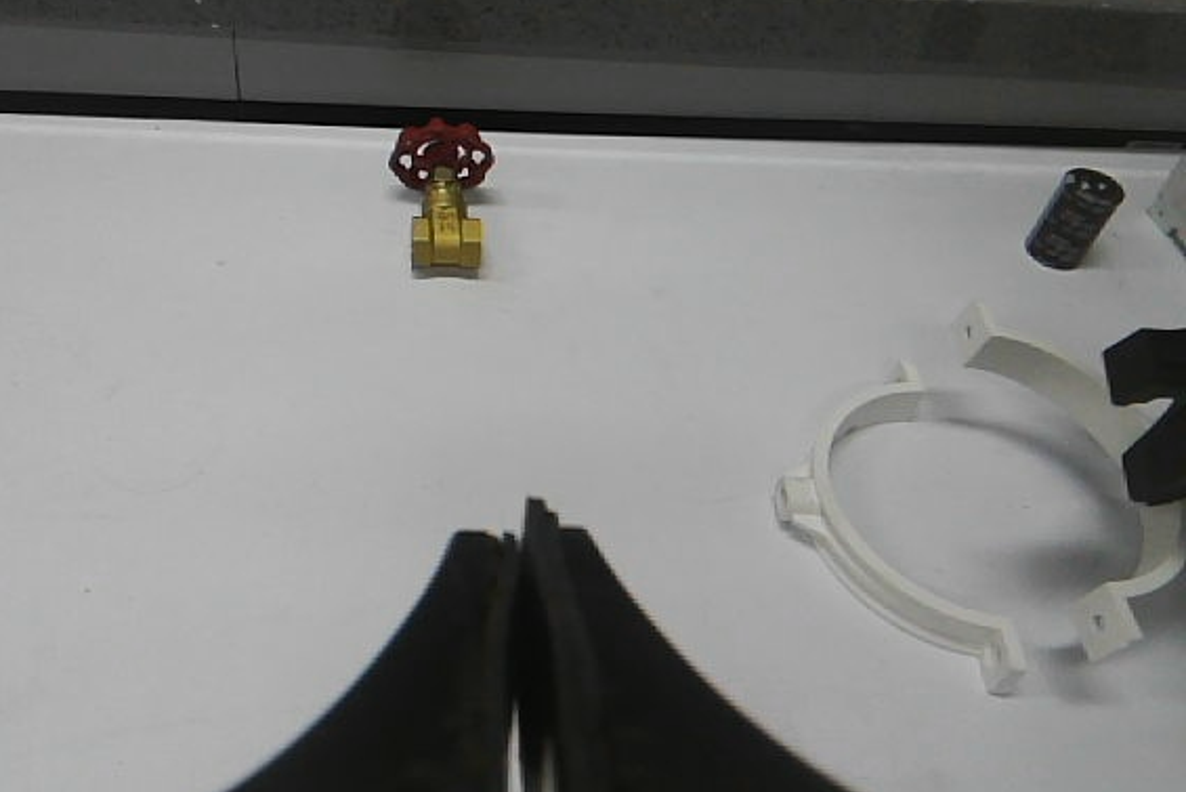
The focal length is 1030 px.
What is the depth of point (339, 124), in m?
0.58
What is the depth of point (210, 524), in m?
0.39
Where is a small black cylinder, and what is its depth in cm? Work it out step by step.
Position in the image: (1086, 198)
Edge pixels: (1049, 202), (1098, 235)
Apparent span = √((1098 - 1049)² + (235 - 202)²) = 59 px
True span ≈ 2.9 cm
Distance from the camera = focal length × true span / apparent span = 1030 × 2.9 / 59 = 50.6 cm
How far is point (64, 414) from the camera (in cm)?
41.9
